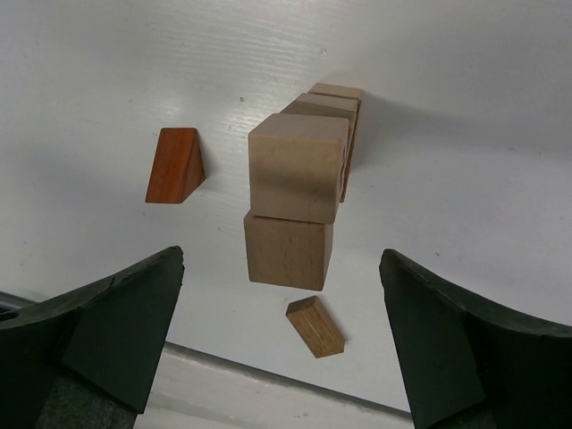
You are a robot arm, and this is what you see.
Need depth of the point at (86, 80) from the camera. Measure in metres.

0.260 metres or so.

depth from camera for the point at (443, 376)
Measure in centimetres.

8.8 centimetres.

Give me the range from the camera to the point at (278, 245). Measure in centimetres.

It's roughly 12.4 centimetres from the lens.

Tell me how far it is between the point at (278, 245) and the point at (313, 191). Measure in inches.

Roughly 0.9 inches.

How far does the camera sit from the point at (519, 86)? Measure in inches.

I'd estimate 8.0 inches.

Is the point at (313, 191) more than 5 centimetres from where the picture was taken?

yep

